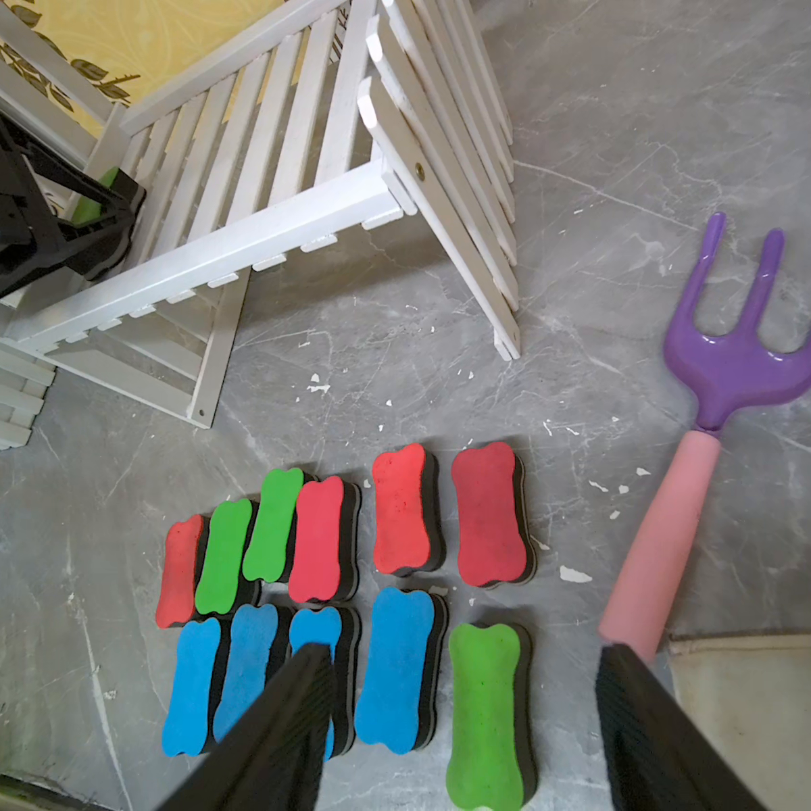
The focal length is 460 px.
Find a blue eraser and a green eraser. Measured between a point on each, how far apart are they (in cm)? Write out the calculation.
Blue eraser: at (408, 620), depth: about 24.4 cm
Green eraser: at (489, 770), depth: about 20.1 cm
Gap in the image plane: about 5.8 cm
Depth gap = 24.4 - 20.1 = 4.3 cm
Distance = sqrt(gap in the image plane^2 + depth gap^2) = sqrt(5.8^2 + 4.3^2) = 7.2 cm
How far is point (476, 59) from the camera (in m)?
0.295
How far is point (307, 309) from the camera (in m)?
0.399
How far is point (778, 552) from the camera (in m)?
0.204
